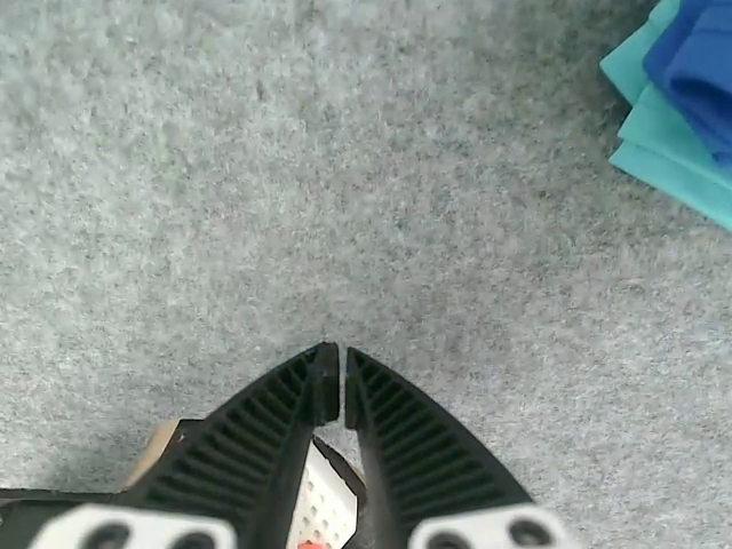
Comparing the teal shirt at (665, 148) with the point at (386, 154), the object at greater depth is the point at (386, 154).
The camera depth at the point at (511, 30) is 17.8 centimeters.
By my estimate, the point at (137, 394) is 25.0 centimeters from the camera.
